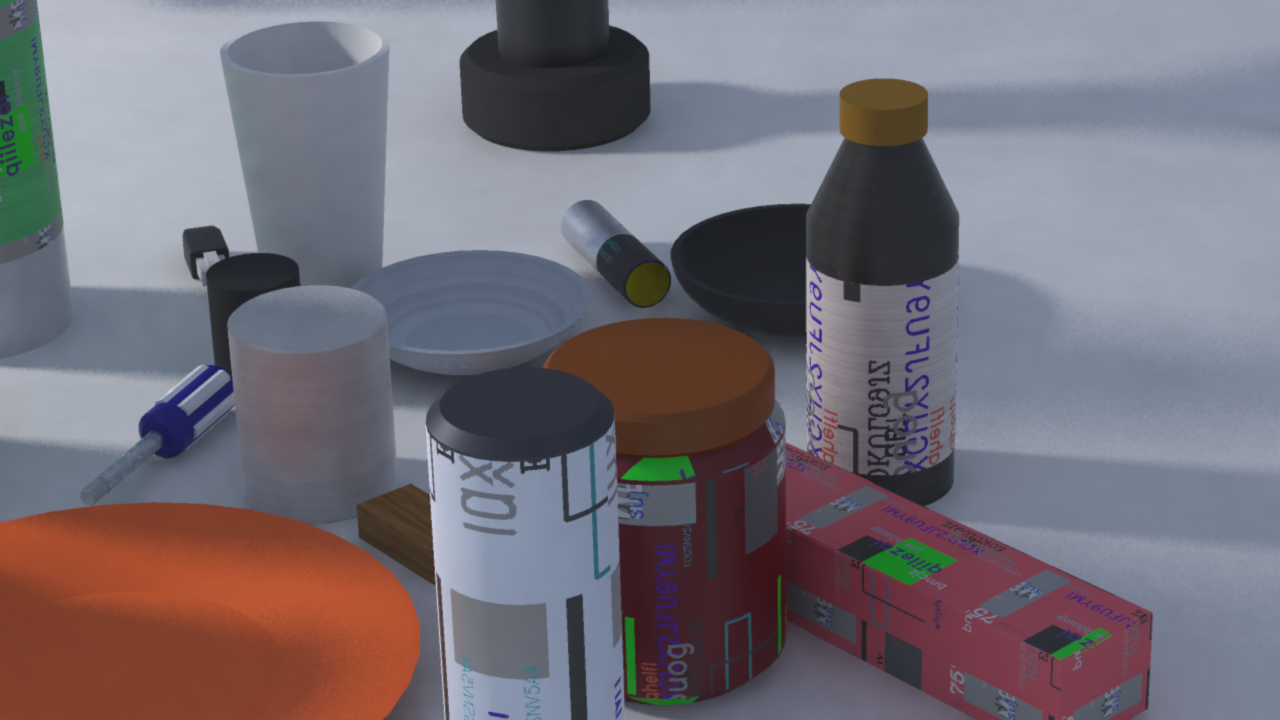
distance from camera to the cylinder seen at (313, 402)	41.2 inches
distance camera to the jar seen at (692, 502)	36.1 inches
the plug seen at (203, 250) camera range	49.4 inches
